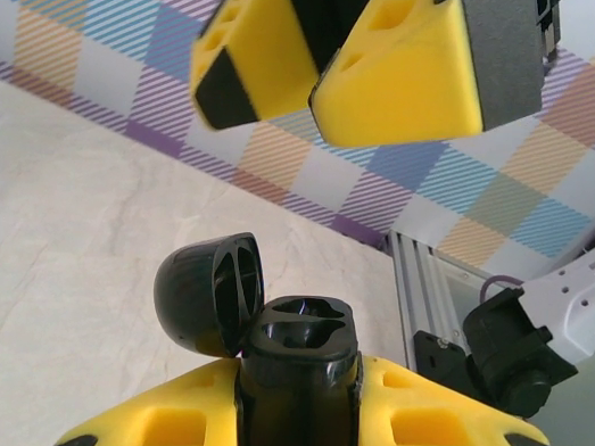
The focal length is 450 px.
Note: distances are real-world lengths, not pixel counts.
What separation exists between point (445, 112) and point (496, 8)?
0.026 meters

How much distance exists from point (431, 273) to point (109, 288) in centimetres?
45.9

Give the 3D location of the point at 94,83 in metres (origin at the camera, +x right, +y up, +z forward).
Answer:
(-0.294, 0.202, 0.641)

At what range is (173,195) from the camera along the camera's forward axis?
0.548 metres

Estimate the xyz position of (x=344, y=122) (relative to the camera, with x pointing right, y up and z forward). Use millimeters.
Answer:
(11, 24, 108)

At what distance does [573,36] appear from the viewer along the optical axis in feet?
1.809

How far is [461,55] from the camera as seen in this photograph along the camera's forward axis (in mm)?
99

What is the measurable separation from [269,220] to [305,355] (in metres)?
0.529

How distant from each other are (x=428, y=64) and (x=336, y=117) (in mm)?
24

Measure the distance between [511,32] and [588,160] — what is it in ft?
2.111

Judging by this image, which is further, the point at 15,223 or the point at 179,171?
the point at 179,171

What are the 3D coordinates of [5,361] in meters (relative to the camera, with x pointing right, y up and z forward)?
(-0.210, -0.099, 0.318)

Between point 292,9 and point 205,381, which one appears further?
point 292,9

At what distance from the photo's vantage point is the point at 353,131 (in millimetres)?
110

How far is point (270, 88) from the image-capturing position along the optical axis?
0.539ft

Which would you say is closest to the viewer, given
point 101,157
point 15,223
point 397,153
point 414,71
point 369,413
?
point 369,413

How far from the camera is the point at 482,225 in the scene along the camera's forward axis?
712 millimetres

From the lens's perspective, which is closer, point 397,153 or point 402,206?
point 397,153

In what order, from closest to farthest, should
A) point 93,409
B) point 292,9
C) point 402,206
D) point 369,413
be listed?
point 369,413 < point 292,9 < point 93,409 < point 402,206

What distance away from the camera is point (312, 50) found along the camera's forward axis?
176 mm

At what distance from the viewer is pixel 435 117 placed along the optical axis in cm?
10.8

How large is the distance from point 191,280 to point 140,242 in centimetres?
41.6

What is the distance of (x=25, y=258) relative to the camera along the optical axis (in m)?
0.388
